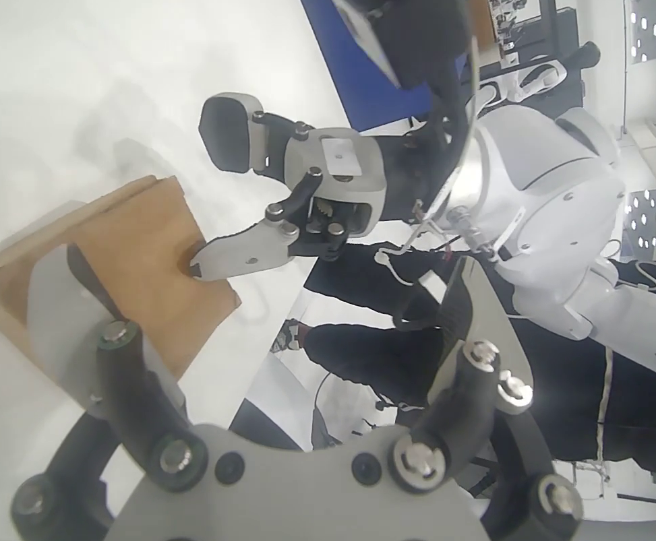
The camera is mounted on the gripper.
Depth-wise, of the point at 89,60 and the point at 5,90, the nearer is the point at 5,90.
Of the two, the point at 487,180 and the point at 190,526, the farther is the point at 487,180.
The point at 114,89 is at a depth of 19.8 centimeters.
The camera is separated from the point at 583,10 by 448.6 centimeters.
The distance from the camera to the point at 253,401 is 75.2 centimeters.
